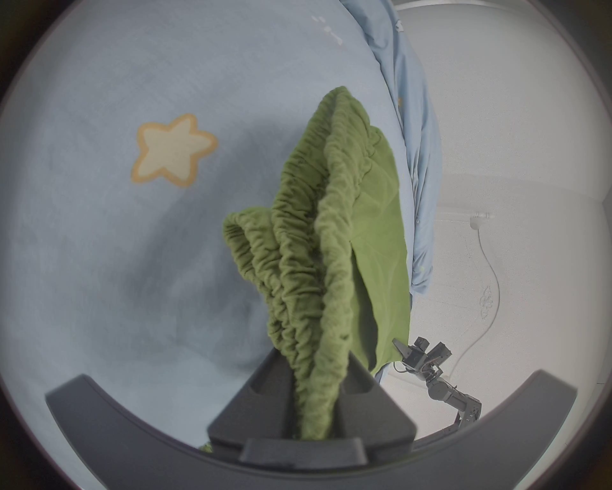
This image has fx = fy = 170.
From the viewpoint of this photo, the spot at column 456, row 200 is 45.3 in away.
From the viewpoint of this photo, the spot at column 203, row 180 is 2.6 in away.
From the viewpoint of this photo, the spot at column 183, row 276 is 2.5 in away.
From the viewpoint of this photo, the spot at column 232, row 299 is 3.3 in away.
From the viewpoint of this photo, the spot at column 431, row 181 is 17.3 in away.
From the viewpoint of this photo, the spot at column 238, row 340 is 3.5 in away.
